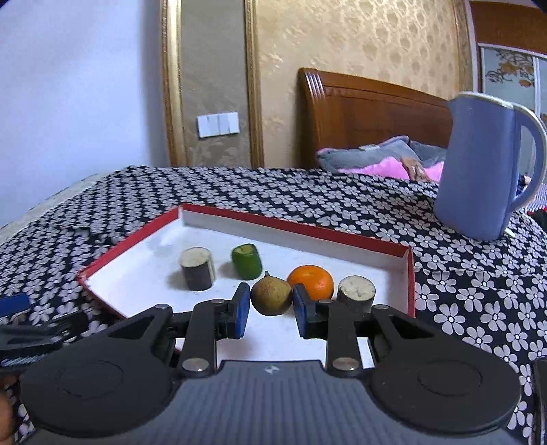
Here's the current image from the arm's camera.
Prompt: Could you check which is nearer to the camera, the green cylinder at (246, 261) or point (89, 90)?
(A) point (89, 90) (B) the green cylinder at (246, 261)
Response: (B) the green cylinder at (246, 261)

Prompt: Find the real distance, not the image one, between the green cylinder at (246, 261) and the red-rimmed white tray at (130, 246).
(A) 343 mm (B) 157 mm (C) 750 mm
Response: (B) 157 mm

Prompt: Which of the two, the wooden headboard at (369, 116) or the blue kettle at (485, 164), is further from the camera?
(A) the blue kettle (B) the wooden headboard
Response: (B) the wooden headboard

